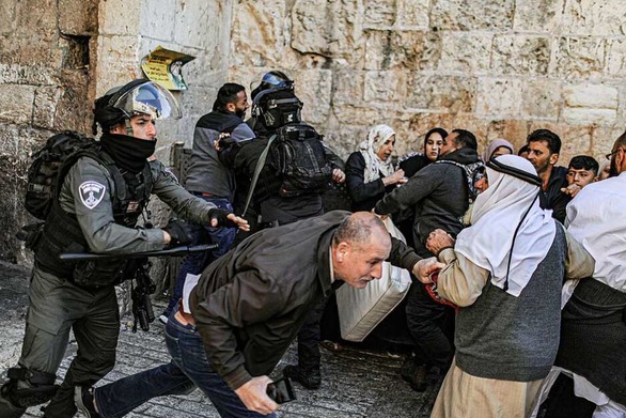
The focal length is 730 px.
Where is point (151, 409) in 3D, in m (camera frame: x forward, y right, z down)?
(4.37, -0.96, 1.19)

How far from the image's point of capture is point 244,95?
5.72m

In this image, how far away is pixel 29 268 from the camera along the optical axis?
664cm

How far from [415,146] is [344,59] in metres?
1.05

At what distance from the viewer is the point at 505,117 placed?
21.1ft

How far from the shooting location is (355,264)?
114 inches

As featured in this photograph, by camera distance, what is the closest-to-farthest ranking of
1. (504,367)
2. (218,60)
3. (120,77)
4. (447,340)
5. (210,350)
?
(210,350), (504,367), (447,340), (120,77), (218,60)

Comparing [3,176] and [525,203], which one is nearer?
[525,203]

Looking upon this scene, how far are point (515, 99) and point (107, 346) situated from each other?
163 inches

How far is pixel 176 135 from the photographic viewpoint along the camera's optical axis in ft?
21.3

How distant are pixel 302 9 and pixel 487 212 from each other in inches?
158

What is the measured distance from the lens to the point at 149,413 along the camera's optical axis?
4326mm

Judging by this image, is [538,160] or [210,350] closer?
[210,350]

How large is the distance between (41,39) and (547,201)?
4478 millimetres

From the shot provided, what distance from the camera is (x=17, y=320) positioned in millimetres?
5524

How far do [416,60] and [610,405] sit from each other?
3.73 meters

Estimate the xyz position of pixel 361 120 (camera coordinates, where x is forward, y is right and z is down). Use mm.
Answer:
(6827, 454, -828)

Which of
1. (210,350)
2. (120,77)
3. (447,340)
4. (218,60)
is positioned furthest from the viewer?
(218,60)

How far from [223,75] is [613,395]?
4.72 metres

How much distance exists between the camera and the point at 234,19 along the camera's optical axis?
7.09 m

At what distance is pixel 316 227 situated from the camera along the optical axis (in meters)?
3.04

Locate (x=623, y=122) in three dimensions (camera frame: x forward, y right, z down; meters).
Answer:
(6.16, 2.62, -0.73)

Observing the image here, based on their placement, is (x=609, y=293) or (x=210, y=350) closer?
(x=210, y=350)
